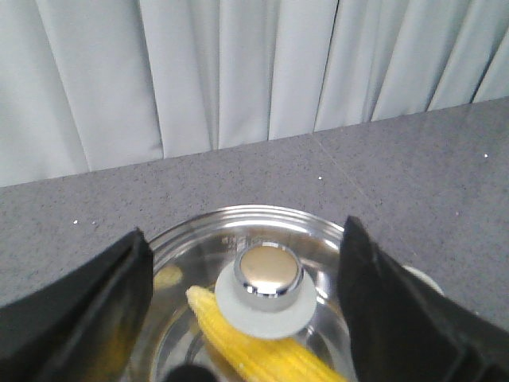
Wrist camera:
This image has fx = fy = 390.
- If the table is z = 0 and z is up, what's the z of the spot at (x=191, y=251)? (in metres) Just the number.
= 0.118
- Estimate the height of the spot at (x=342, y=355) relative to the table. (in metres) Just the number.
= 0.052
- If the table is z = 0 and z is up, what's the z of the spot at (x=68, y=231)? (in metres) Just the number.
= 0.000
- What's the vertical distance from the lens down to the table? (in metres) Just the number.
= 0.397
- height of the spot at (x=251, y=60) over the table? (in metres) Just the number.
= 0.156
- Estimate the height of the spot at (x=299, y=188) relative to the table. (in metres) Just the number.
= 0.000
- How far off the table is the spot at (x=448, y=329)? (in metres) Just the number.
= 0.332
